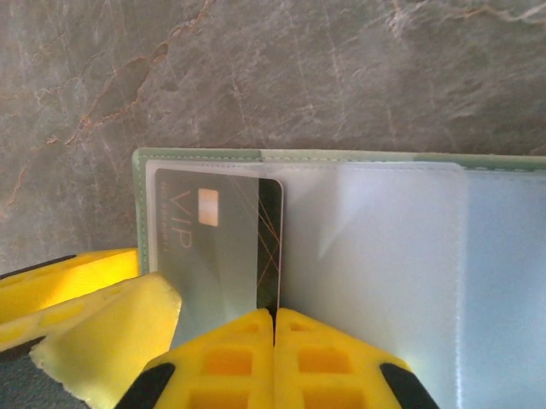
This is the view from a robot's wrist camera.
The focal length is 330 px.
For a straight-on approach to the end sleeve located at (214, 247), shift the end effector 2.0 cm to the left and 1.3 cm up.
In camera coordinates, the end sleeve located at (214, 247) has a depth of 10.6 cm.
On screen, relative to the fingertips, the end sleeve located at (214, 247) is higher.
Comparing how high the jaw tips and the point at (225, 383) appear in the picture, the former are higher.
